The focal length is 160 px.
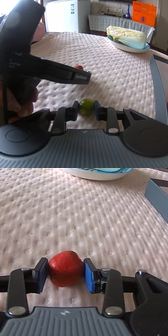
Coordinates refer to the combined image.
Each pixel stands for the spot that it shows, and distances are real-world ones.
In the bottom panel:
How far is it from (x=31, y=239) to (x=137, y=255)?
0.135 meters

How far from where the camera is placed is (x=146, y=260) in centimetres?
20.2

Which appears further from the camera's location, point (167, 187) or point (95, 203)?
point (167, 187)

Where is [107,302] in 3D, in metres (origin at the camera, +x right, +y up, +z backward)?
(0.011, -0.023, -0.072)

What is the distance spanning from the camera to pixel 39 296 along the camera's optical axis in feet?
0.490

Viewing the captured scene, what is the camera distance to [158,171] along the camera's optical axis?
476mm

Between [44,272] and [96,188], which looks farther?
[96,188]

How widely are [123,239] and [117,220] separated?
4.1 cm

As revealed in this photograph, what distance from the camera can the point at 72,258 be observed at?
0.142 meters

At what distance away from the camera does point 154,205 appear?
0.958 feet

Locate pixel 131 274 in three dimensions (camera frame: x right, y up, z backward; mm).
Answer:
(56, -28, -185)

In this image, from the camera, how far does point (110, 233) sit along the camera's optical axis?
0.225 meters

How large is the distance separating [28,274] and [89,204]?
0.192 meters

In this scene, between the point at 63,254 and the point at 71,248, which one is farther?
the point at 71,248

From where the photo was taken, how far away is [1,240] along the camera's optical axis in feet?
0.605

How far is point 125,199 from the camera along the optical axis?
29.5 centimetres

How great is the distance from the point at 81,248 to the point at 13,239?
0.279ft

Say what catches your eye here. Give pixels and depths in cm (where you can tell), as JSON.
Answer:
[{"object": "blue plate", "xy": [126, 169]}, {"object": "red apple", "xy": [65, 268], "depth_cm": 13.7}]
